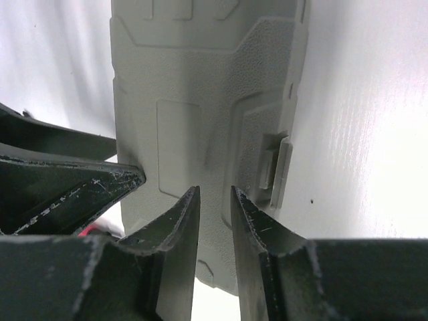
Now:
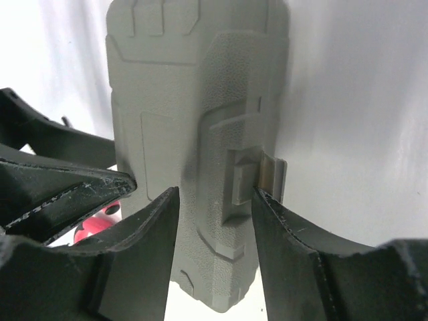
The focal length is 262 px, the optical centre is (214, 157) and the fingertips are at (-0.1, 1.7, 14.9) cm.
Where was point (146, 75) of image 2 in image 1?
[168, 61]
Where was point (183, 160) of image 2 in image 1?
[209, 148]
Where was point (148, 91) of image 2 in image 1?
[169, 78]
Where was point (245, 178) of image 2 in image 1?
[273, 162]
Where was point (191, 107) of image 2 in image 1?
[224, 93]
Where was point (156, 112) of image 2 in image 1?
[179, 100]
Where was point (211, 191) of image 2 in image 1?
[242, 176]
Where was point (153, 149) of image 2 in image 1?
[171, 138]
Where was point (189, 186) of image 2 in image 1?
[216, 174]
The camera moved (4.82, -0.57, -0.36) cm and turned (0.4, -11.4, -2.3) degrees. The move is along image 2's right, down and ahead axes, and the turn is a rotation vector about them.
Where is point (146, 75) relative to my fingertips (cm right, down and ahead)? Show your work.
Match in image 1: (168, 61)
Lens distortion: small
Corrected for the turn = (168, 61) rotated by (-0.4, 11.4, 2.3) degrees = (224, 64)
Parallax in x = 224 - 146 = 78 px
Pixels from centre = 224 - 214 = 10 px
Depth = (focal length · move right - pixels from centre · move ahead) / parallax = (262 · 4.82 - 10 · (-0.36)) / 78 = (1262.84 - (-3.6)) / 78 = 1266.44 / 78 = 16.2 cm
Right of the camera = (x - centre x) · depth / focal length = (146 - 214) · 16.2 / 262 = -4.2 cm
Down from the camera = (y - centre y) · depth / focal length = (75 - 157) · 16.2 / 262 = -5.1 cm
Offset = (right, down, depth) - fingertips = (-4.2, -5.1, 16.2) - (-0.1, 1.7, 14.9) = (-4.1, -6.8, 1.3) cm
Would the fingertips close on that exact spot? no
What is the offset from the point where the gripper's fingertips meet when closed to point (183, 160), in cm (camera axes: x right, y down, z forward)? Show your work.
Match in image 1: (209, 148)
Lens distortion: small
Corrected for the turn = (209, 148) rotated by (-0.4, 11.4, 2.3) degrees = (262, 151)
Parallax in x = 262 - 183 = 79 px
Pixels from centre = 262 - 214 = 48 px
Depth = (focal length · move right - pixels from centre · move ahead) / parallax = (262 · 4.82 - 48 · (-0.36)) / 79 = (1262.84 - (-17.28)) / 79 = 1280.12 / 79 = 16.2 cm
Right of the camera = (x - centre x) · depth / focal length = (183 - 214) · 16.2 / 262 = -1.9 cm
Down from the camera = (y - centre y) · depth / focal length = (160 - 157) · 16.2 / 262 = 0.2 cm
Offset = (right, down, depth) - fingertips = (-1.9, 0.2, 16.2) - (-0.1, 1.7, 14.9) = (-1.8, -1.5, 1.3) cm
Would the fingertips close on that exact spot? no
